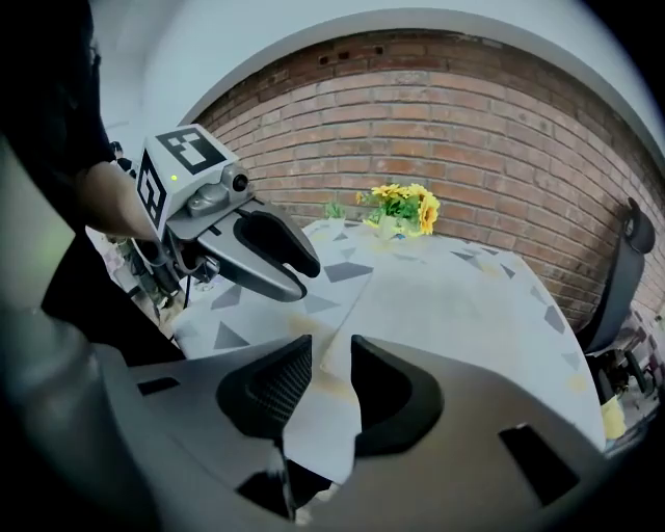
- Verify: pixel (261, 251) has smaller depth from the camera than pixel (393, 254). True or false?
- True.
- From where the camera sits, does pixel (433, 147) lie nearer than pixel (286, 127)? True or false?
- True.
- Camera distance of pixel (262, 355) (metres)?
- 0.069 metres.
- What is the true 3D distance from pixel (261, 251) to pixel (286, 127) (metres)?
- 0.658 metres.
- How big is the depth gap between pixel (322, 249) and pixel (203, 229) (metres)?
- 0.322 metres.
